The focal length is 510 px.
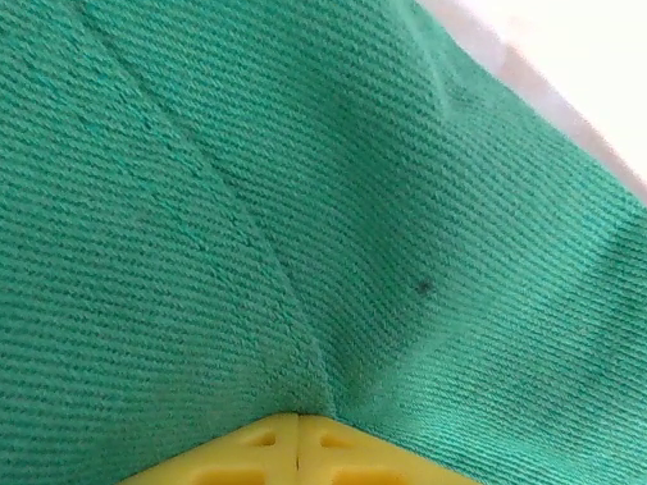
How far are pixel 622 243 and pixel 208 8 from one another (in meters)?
0.086

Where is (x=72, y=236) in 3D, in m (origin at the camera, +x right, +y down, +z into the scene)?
(-0.034, -0.001, 0.066)

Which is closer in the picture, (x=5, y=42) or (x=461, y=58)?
(x=5, y=42)

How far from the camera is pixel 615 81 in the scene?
4.33 inches

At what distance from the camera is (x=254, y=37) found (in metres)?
0.074

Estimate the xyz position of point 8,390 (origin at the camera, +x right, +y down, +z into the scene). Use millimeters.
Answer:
(-39, 18, 60)

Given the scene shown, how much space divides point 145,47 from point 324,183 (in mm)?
33

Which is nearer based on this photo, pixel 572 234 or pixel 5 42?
pixel 5 42

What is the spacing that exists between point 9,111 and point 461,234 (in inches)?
2.72

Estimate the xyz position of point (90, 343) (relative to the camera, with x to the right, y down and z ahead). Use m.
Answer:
(-0.032, 0.014, 0.066)

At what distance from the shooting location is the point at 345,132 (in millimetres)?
79

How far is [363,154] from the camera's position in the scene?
0.080 m

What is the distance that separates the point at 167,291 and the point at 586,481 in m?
0.089

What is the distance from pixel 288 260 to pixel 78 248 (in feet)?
0.103

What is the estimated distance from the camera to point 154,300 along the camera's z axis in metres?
0.070

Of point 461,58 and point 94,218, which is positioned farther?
point 461,58

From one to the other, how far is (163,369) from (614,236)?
0.281 feet

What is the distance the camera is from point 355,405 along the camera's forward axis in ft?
0.290

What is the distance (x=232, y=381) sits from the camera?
0.077 m

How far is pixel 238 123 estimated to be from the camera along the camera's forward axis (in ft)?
0.246

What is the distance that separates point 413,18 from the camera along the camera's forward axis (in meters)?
0.085
